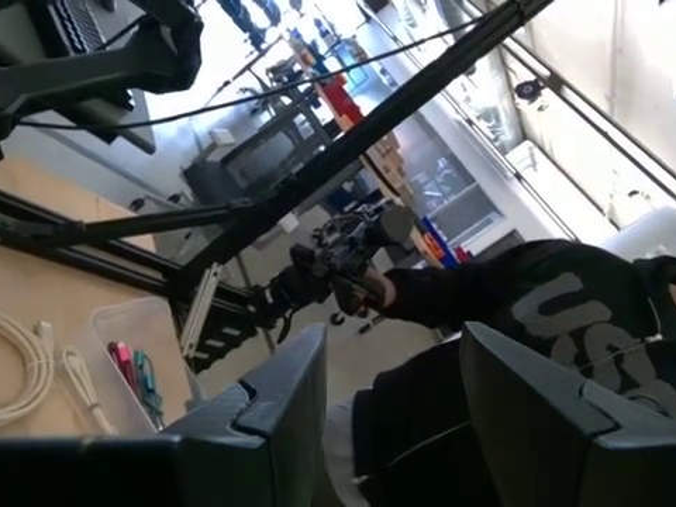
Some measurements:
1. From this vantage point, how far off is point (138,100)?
The camera is 0.932 m from point (138,100).
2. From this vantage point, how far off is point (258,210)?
The camera is 0.687 m from point (258,210).
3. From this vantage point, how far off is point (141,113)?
The camera is 0.916 m from point (141,113).
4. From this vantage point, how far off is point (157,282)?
The camera is 0.728 m from point (157,282).
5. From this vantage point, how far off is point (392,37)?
The camera is 4.613 m from point (392,37).
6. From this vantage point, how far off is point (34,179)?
The camera is 0.658 m from point (34,179).
